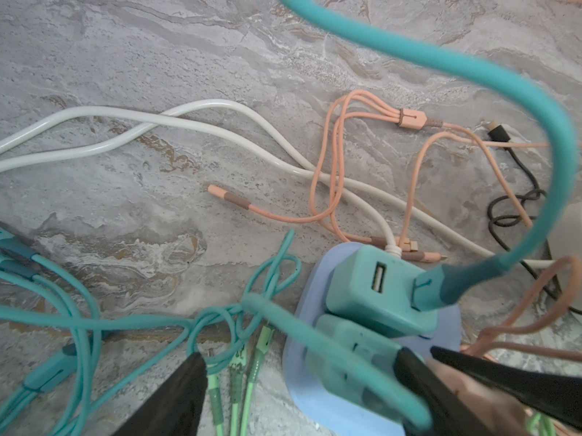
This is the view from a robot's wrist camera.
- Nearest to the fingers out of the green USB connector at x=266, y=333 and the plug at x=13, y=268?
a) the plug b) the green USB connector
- b) the green USB connector
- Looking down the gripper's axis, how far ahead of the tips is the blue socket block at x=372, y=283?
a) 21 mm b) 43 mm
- a) 21 mm
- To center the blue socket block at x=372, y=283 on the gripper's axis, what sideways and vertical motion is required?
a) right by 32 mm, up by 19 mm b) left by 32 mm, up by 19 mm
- a) right by 32 mm, up by 19 mm
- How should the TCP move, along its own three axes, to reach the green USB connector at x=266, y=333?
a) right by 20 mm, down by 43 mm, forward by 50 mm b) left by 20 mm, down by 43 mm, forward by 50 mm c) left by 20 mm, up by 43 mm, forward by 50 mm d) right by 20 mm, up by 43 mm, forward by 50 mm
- b) left by 20 mm, down by 43 mm, forward by 50 mm
